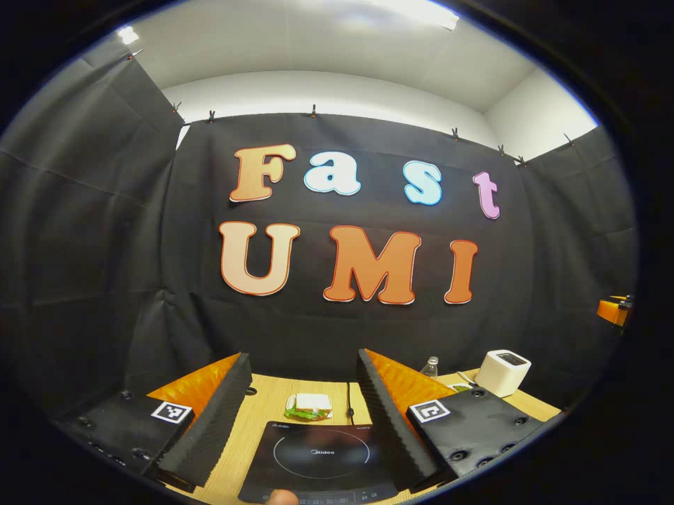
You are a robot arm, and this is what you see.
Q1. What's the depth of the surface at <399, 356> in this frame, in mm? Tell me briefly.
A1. It's 784 mm away.

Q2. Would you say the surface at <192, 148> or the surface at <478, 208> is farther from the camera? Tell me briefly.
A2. the surface at <478, 208>

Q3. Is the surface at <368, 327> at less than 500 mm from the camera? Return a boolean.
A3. False

